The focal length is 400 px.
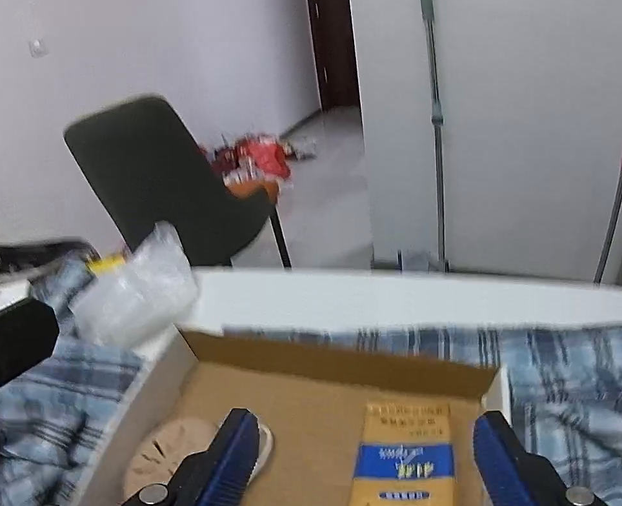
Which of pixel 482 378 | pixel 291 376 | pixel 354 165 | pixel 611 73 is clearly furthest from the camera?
pixel 354 165

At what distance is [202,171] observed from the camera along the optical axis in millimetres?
940

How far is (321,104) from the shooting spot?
4.00 metres

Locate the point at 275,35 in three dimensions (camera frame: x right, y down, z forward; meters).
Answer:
(-0.350, -1.878, 3.038)

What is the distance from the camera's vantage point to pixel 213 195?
3.254ft

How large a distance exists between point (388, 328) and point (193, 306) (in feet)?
0.66

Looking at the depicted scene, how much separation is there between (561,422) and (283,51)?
3579 millimetres

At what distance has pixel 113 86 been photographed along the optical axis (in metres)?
1.71

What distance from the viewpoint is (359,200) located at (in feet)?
7.25

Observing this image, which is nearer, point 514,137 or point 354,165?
point 514,137

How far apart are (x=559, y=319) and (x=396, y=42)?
1051 mm

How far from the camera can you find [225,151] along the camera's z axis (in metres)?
2.38

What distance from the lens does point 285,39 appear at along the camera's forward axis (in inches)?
125.63

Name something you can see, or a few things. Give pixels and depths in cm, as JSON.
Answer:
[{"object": "shallow brown cardboard box", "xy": [300, 360], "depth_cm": 26.8}]

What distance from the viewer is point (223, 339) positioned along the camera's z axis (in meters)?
0.28

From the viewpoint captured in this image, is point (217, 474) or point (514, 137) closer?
point (217, 474)

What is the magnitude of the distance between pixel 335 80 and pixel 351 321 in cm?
391.8

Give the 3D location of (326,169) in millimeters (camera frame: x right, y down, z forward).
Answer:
(95, -573, 2677)
